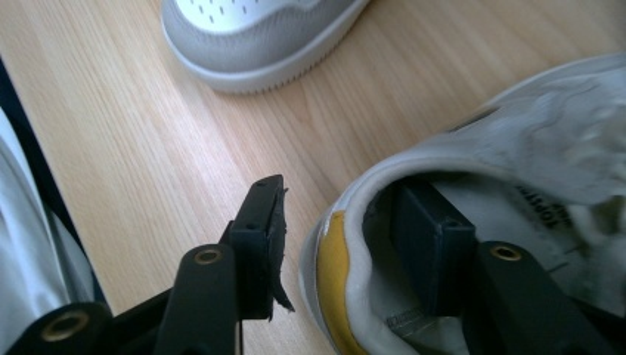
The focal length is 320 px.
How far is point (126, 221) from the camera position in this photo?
0.488ft

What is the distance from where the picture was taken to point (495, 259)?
65 mm

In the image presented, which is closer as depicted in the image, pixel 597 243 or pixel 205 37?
pixel 597 243

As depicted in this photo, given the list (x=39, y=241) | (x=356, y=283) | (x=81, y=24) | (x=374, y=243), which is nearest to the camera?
(x=356, y=283)

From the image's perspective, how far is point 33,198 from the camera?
0.644ft

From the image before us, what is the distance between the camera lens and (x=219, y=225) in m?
0.145

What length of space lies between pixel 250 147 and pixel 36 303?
0.156 m

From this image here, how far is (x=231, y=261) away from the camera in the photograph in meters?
0.066

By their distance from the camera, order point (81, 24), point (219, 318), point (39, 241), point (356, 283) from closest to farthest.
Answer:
point (219, 318) → point (356, 283) → point (81, 24) → point (39, 241)

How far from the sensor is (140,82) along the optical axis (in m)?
0.157

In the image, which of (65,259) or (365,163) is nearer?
(365,163)

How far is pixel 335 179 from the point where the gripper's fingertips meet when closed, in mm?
31

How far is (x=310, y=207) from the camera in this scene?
142 millimetres

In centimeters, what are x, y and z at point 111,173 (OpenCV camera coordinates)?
(-9.6, -0.2, 15.2)

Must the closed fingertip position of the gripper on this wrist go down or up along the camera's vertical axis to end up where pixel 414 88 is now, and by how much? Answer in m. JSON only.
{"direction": "up", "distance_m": 0.047}

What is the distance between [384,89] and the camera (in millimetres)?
146

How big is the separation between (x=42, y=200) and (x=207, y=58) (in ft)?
0.529

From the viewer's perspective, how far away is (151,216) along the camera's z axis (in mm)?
148

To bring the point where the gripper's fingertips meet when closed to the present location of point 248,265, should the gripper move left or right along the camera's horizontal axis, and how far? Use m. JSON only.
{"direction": "left", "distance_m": 0.023}

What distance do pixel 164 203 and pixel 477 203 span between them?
129 millimetres

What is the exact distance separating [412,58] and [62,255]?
9.15 inches

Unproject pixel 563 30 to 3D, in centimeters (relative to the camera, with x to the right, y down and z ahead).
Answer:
(11.3, -6.6, 14.4)

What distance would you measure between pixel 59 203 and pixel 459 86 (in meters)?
0.243

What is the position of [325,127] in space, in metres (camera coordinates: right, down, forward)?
(0.006, -0.022, 0.146)

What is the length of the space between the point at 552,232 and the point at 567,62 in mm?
88

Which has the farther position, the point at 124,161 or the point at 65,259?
the point at 65,259

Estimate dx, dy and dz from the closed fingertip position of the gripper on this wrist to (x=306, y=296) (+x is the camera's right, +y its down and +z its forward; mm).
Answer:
(-11, 43, 21)
